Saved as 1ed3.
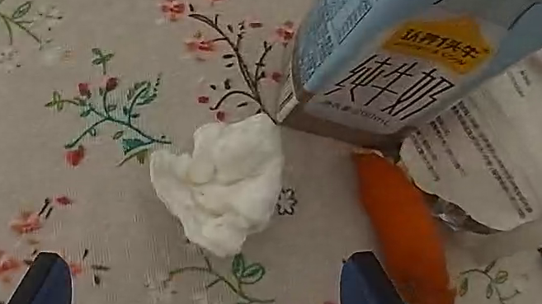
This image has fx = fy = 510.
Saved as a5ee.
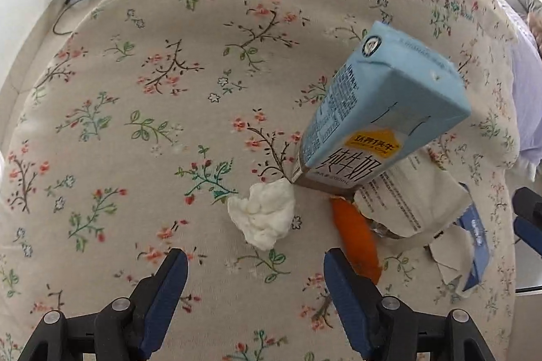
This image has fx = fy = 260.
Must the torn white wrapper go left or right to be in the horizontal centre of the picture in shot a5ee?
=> left
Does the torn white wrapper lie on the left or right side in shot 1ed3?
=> right
